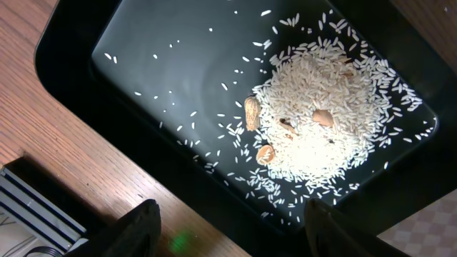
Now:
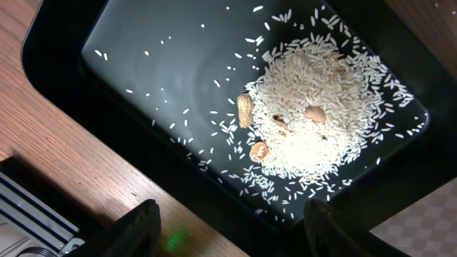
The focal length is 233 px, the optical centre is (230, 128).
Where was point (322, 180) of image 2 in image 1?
[328, 184]
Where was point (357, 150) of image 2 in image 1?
[364, 154]
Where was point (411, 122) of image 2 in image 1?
[420, 126]
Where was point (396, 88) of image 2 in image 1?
[404, 92]
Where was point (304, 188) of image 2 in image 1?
[310, 191]
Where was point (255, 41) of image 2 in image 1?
[262, 45]
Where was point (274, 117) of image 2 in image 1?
[281, 120]
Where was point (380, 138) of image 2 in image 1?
[388, 143]
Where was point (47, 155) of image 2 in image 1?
[56, 156]
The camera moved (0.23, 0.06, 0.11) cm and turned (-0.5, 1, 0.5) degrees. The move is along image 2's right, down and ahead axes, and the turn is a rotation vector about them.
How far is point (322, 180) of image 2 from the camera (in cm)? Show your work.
In image 1: (328, 184)
Lens distortion: small
Without the rotation = (328, 184) rotated by (0.5, -1, -0.5) degrees = (324, 181)
Parallax in x = 324 - 322 = 2 px, too small to triangulate
Depth ≈ 20.5 cm
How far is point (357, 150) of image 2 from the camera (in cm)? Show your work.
In image 1: (364, 154)
Lens distortion: small
Without the rotation = (364, 154) rotated by (0.5, -1, -0.5) degrees = (359, 151)
Parallax in x = 359 - 357 = 2 px, too small to triangulate
Depth ≈ 19.1 cm
